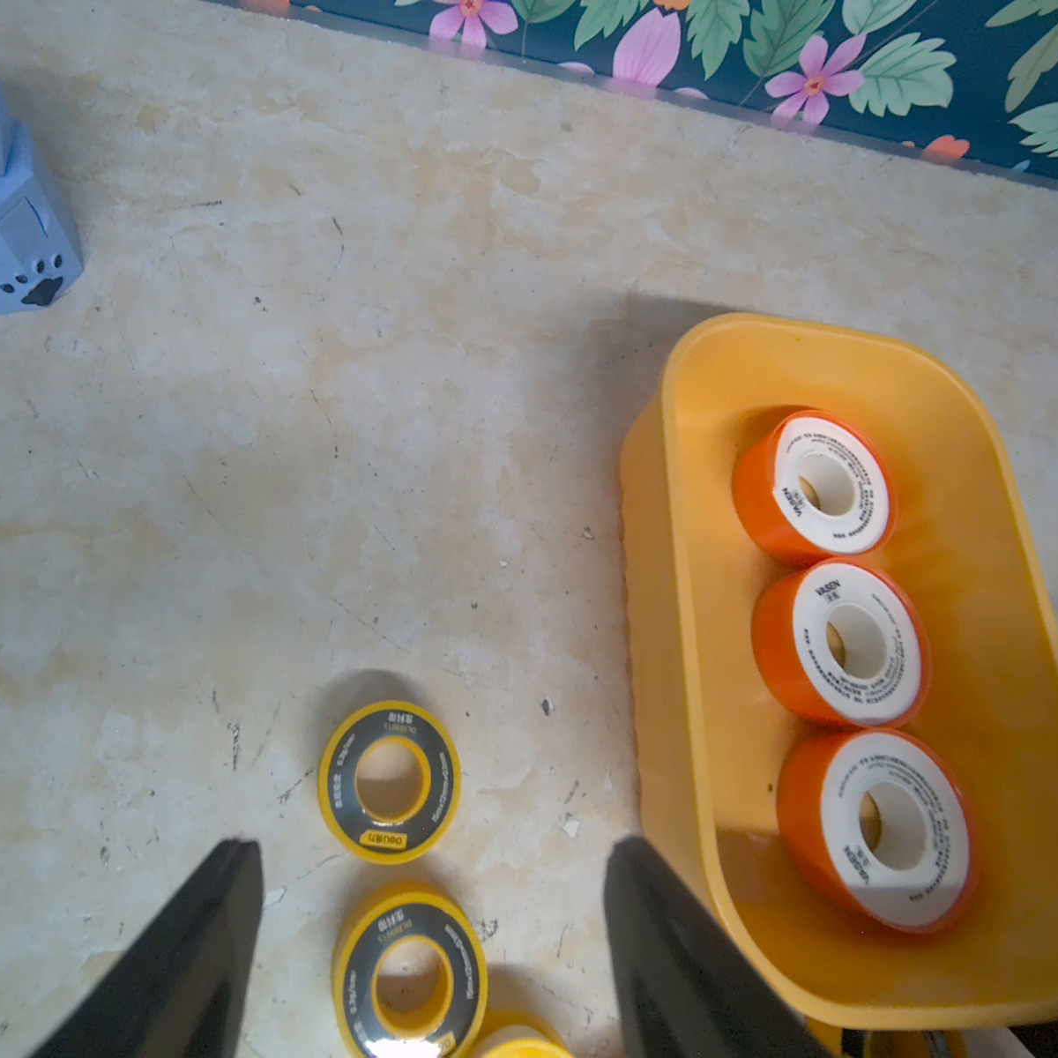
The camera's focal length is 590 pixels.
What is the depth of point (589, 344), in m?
0.322
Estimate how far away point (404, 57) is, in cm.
36.2
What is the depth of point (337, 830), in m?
0.215
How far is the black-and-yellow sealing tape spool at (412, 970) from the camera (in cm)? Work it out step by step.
True span ~ 5.4 cm
Edge pixels: (333, 970), (487, 970)
Span in the image = 487 - 333 = 154 px
Distance = focal length * true span / span in the image = 590 * 5.4 / 154 = 20.7 cm
